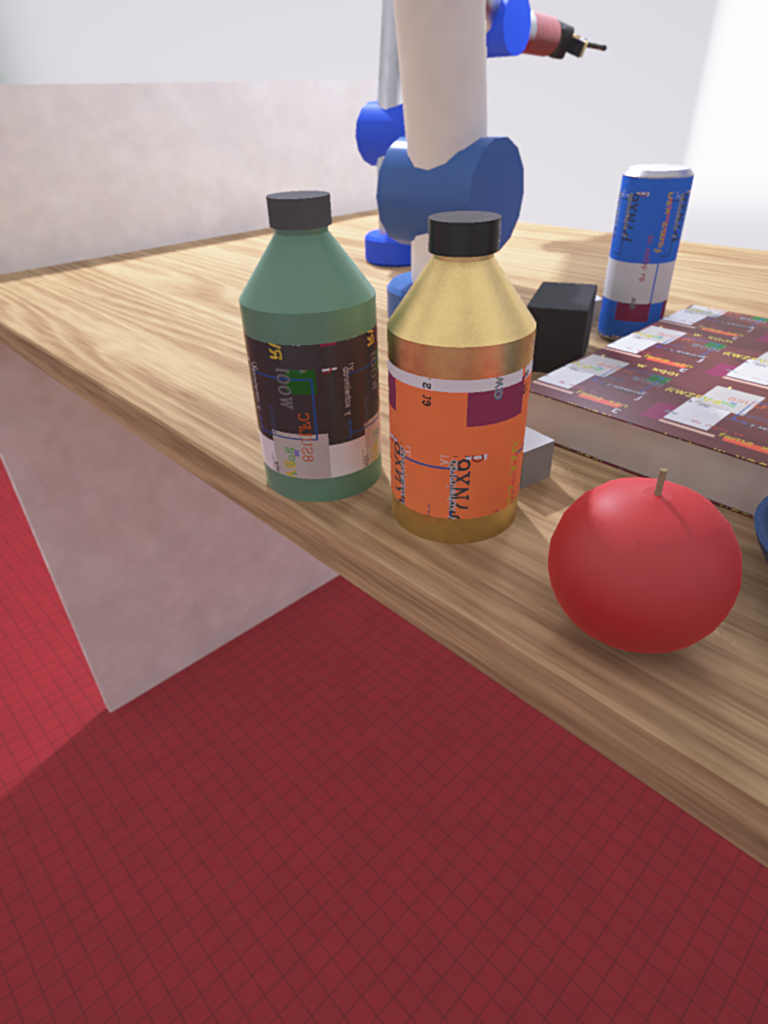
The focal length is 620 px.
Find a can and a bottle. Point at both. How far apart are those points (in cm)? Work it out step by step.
Can: pixel (644, 247), depth ≈ 49.5 cm
Bottle: pixel (459, 387), depth ≈ 26.3 cm
Offset in the image plane ≈ 23.7 cm
Depth offset = 49.5 - 26.3 = 23.2 cm
Distance = √(offset in the image plane² + depth offset²) = √(23.7² + 23.2²) = 33.2 cm
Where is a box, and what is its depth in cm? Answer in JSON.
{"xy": [561, 323], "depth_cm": 46.8}
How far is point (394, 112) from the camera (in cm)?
73.1
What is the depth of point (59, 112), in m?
0.83
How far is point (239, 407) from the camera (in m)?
0.46
